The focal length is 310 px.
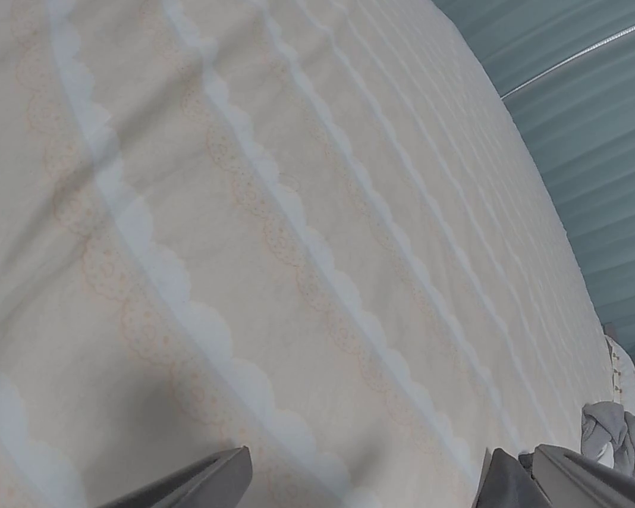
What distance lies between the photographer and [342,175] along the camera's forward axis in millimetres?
212

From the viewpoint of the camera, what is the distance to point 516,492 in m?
0.158

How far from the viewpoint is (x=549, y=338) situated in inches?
14.91

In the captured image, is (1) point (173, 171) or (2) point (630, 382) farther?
(2) point (630, 382)

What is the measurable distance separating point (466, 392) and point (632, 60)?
159.2 centimetres

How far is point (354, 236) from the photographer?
7.71 inches

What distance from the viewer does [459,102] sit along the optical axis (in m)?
0.494

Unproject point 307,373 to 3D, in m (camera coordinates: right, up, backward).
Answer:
(-0.006, -0.056, -0.140)

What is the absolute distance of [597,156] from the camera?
100.2cm

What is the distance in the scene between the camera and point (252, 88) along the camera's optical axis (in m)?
0.191

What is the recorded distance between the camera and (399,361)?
0.177m

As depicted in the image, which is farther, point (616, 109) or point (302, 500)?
point (616, 109)

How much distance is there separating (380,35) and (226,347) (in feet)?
1.393

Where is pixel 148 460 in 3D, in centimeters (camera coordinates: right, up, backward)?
(-6.2, -6.7, -8.9)

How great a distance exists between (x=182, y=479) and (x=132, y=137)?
0.136 metres

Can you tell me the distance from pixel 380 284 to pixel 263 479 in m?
0.130

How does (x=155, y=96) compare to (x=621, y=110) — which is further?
(x=621, y=110)

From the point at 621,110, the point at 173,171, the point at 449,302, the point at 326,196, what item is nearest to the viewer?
the point at 173,171

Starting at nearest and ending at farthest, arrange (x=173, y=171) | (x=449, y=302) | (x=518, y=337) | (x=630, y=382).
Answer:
(x=173, y=171), (x=449, y=302), (x=518, y=337), (x=630, y=382)

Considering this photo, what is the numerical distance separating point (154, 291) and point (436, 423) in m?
0.179

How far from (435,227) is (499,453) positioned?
20.2cm

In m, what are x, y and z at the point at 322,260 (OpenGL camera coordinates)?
(0.003, -0.004, -0.174)

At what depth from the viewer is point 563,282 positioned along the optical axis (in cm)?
59.1
